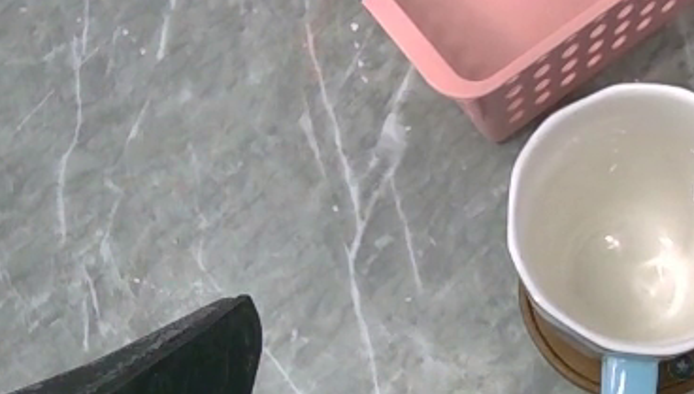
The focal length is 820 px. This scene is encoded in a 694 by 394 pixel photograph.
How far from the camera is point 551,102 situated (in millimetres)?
375

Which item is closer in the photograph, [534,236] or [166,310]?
[534,236]

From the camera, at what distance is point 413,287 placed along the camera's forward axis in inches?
15.03

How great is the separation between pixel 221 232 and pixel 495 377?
0.150 meters

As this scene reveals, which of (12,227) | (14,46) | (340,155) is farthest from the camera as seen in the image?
(14,46)

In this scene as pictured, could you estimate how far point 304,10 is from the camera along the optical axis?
0.437m

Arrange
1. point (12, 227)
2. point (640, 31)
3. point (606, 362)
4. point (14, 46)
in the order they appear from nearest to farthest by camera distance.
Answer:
point (606, 362) < point (640, 31) < point (12, 227) < point (14, 46)

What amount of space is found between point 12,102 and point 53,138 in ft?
0.106

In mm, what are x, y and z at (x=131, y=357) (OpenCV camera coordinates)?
(-29, 22, 120)

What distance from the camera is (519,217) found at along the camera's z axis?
0.786ft

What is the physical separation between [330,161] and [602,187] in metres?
0.171

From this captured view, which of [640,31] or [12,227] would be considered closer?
[640,31]

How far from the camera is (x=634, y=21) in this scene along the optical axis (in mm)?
340

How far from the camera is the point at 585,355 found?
33.0 cm

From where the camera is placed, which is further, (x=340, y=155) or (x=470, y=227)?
(x=340, y=155)

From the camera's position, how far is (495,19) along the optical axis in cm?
40.6

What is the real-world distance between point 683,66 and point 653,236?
0.439 feet

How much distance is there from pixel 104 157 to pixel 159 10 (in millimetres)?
83

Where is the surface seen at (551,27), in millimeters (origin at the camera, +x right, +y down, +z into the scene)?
(102, -85, 396)

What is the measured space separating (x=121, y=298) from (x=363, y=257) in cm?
11.9

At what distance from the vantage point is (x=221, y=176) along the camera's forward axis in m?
0.424

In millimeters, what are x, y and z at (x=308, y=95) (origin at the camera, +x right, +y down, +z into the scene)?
(-17, -51, 423)

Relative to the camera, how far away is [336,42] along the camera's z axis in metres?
0.427
